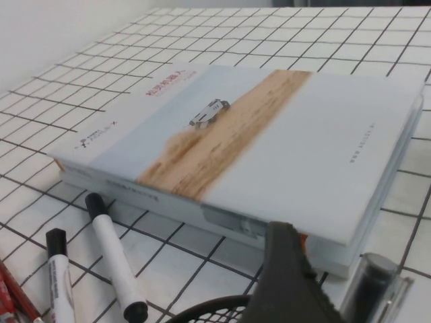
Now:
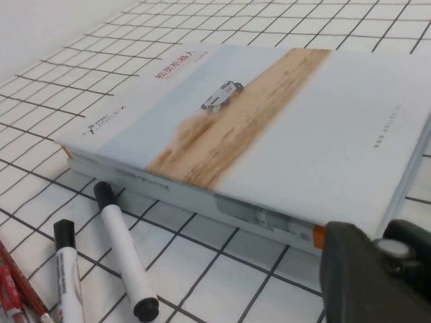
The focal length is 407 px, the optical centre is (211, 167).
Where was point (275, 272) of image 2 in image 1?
[258, 278]
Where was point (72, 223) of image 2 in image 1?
[64, 232]
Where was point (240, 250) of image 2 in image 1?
[225, 258]
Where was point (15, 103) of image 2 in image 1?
[8, 118]
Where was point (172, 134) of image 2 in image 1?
[162, 148]
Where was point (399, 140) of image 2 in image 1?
[373, 156]
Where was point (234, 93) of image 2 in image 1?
[221, 111]
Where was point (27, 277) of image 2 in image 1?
[19, 284]
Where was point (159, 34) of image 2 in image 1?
[149, 54]
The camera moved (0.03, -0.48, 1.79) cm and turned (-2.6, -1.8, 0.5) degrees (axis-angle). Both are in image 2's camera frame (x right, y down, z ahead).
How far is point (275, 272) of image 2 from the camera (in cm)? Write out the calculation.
In image 1: (258, 278)
Lens distortion: small
Without the rotation = (258, 278) rotated by (2.6, 1.8, -0.5) degrees = (271, 258)
Disparity in y = 258 - 272 = -14 px
Pixels from centre = 258 - 167 = 91 px
Depth = (focal length * move down - pixels from centre * move ahead) / disparity = (407 * (-0.48) - 91 * 1.79) / (-14) = (-195.36 - 162.89) / (-14) = -358.25 / (-14) = 25.6 cm
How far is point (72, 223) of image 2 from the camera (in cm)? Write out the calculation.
In image 1: (64, 232)
Lens distortion: small
Without the rotation = (64, 232) rotated by (2.6, 1.8, -0.5) degrees = (80, 214)
Disparity in y = 214 - 223 = -9 px, too small to triangulate
Depth by eye: about 32.4 cm
